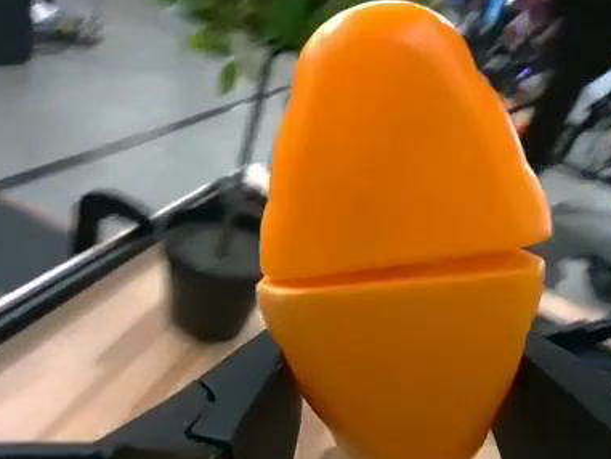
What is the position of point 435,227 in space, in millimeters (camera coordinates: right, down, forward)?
(19, 0, 74)

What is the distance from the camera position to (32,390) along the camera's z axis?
423 mm

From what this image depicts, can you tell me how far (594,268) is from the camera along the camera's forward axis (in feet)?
6.933

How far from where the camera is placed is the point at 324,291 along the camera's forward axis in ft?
0.252

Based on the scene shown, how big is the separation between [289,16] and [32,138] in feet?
8.768

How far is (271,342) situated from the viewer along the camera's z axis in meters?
0.089

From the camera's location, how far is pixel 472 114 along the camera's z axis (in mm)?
72

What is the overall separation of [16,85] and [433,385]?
3583 millimetres

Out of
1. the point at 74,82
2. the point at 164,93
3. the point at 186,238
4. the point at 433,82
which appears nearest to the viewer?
the point at 433,82

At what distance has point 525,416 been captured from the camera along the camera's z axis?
0.080 meters

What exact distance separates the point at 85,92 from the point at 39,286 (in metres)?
3.188

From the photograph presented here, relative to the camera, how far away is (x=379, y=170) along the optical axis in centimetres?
7.4

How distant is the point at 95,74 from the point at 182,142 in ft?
3.439

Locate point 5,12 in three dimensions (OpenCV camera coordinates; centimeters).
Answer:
(-174.8, -127.3, 325.5)

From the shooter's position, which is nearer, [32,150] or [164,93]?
[32,150]

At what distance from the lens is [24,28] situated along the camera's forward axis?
11.168 ft

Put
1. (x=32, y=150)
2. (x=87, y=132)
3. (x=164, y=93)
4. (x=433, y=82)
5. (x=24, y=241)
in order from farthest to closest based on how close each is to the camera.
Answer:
(x=164, y=93) → (x=87, y=132) → (x=32, y=150) → (x=24, y=241) → (x=433, y=82)

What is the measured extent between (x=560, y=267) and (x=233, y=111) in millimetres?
2512

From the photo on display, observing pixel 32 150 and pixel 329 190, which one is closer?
pixel 329 190

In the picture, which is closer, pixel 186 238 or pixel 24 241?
pixel 186 238

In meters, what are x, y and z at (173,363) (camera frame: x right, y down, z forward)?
(-0.119, 0.123, 0.485)

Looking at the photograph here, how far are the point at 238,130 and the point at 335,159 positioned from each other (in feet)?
11.544

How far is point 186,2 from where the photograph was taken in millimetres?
392
